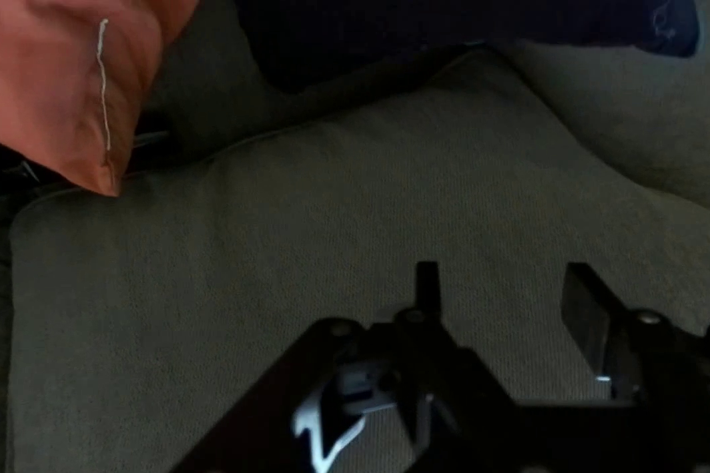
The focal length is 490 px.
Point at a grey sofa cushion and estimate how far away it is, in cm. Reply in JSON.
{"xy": [177, 275], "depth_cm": 44.7}
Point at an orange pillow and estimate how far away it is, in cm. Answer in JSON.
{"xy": [71, 51], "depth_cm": 37.0}
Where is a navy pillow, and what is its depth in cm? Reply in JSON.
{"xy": [314, 37], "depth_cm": 45.3}
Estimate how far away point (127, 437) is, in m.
0.386
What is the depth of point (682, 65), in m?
0.448
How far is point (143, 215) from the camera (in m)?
0.499
